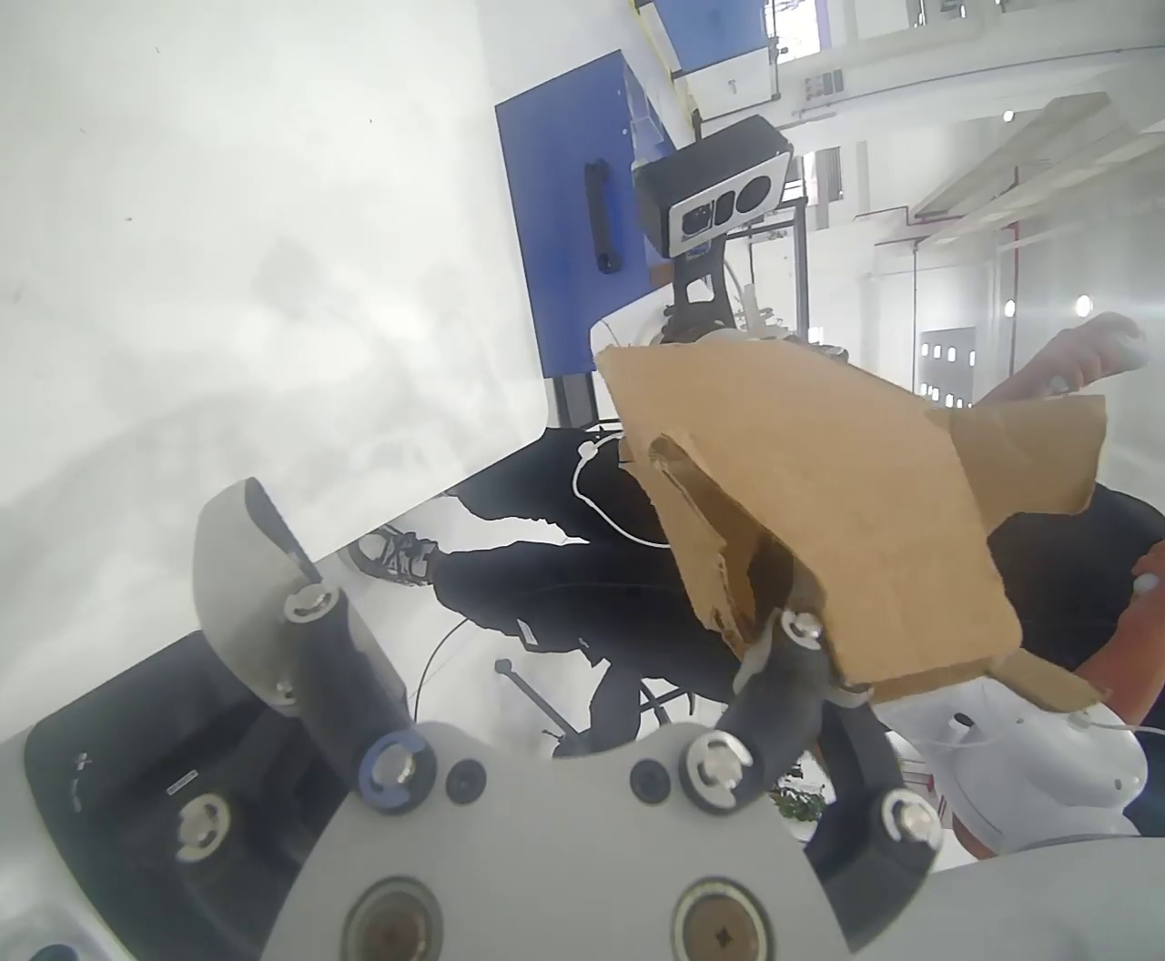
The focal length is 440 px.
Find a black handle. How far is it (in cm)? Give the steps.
Position in the image: (596, 175)
Edges: (595, 161), (609, 273)
Apparent span = √((609 - 595)² + (273 - 161)²) = 113 px
True span ≈ 14.6 cm
Depth = focal length × true span / apparent span = 440 × 14.6 / 113 = 56.8 cm
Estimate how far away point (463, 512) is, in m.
1.47
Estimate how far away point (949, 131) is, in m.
5.02
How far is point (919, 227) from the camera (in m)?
5.96
